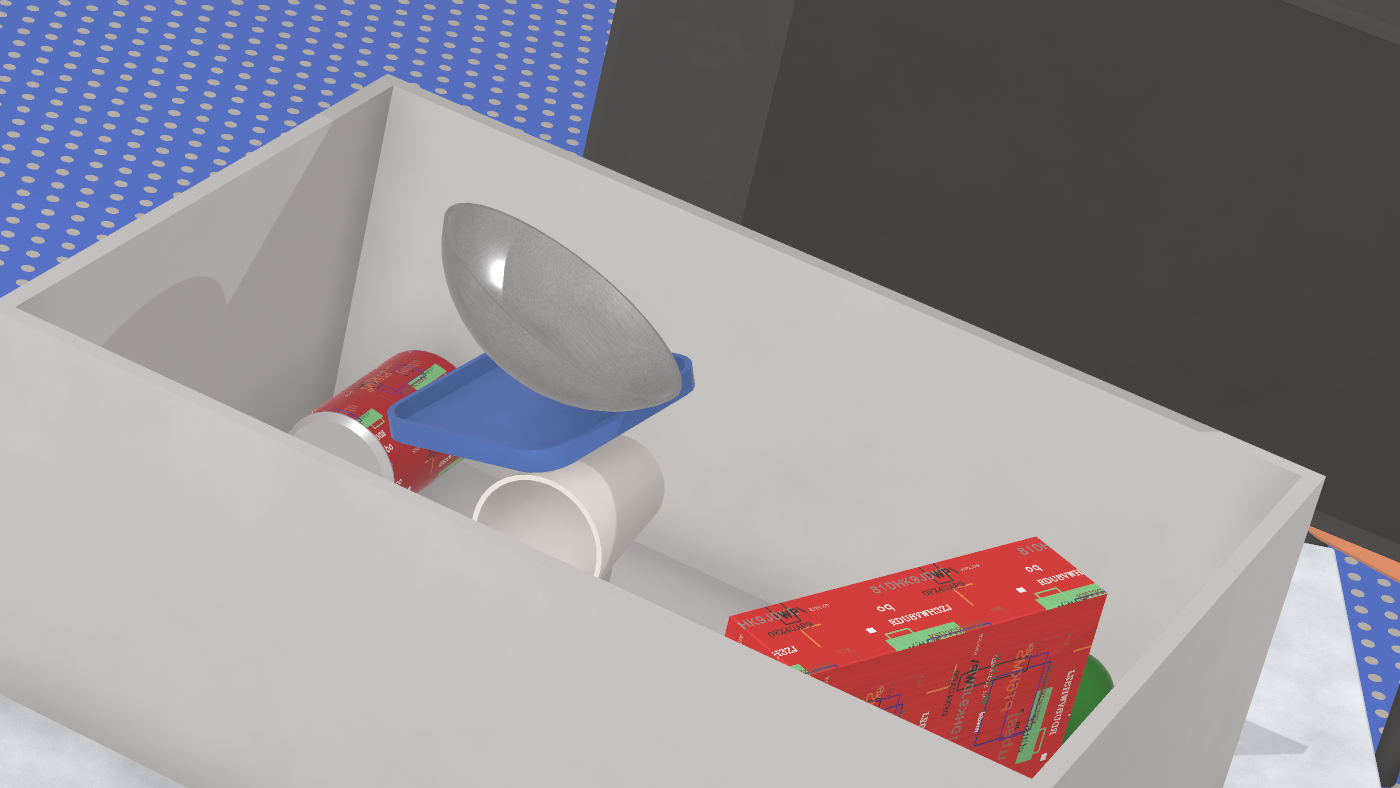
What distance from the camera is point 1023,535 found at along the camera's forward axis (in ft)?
7.816

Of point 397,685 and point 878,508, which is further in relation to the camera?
point 878,508

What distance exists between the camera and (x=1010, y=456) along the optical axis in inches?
93.20

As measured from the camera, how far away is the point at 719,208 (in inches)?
166.94

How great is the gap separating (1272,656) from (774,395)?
364 millimetres

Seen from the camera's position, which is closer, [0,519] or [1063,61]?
[0,519]

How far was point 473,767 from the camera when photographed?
6.938 feet

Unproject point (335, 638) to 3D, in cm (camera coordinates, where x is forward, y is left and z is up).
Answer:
(212.5, 18.3, -12.3)

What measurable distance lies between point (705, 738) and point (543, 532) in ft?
1.126

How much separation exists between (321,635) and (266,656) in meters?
0.039

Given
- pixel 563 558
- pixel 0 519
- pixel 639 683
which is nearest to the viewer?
pixel 639 683

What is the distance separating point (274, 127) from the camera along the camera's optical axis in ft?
15.686

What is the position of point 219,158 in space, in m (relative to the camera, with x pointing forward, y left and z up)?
(4.689, 0.532, 0.261)

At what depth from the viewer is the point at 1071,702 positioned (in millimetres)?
2273

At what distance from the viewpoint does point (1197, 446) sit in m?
2.311

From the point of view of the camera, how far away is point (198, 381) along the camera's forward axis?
7.837 feet

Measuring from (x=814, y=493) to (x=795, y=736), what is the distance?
43.2 cm
